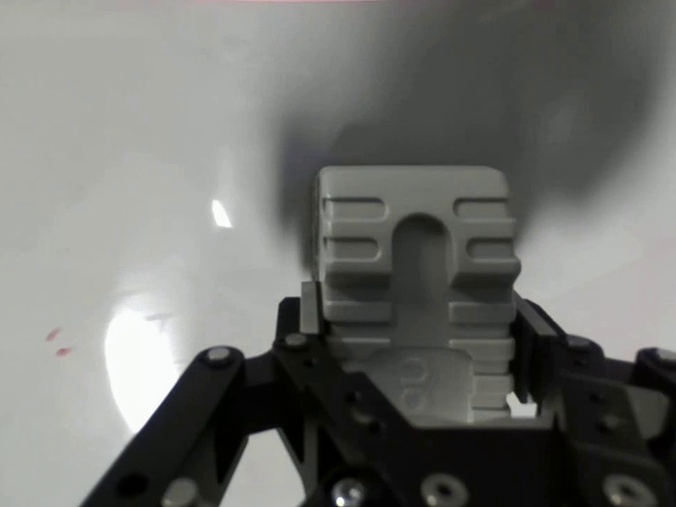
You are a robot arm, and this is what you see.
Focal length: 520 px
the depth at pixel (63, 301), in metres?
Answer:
~0.183 m
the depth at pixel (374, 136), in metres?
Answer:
~0.175 m
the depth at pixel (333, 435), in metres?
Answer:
~0.092 m
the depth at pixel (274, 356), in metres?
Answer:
~0.126 m
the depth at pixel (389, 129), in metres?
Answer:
~0.174 m
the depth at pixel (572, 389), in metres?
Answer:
~0.102 m
